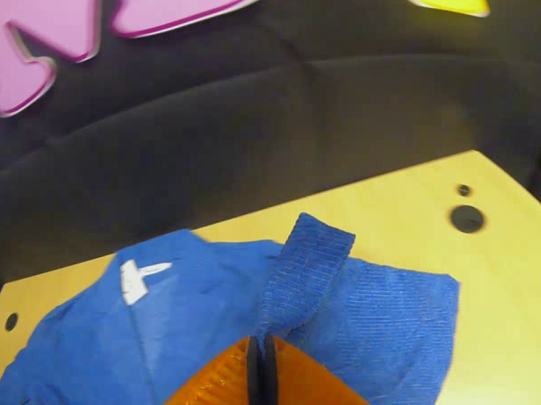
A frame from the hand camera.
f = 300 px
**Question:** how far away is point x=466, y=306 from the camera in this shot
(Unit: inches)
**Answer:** 8.7in.

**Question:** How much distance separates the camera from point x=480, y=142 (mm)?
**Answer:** 416mm.

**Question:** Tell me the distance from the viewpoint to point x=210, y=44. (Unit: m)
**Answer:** 0.277m.

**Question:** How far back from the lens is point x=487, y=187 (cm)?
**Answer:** 33.7cm.

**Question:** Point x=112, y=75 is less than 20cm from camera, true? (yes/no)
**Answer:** No.

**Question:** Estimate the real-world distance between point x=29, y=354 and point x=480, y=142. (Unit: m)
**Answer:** 0.900m.

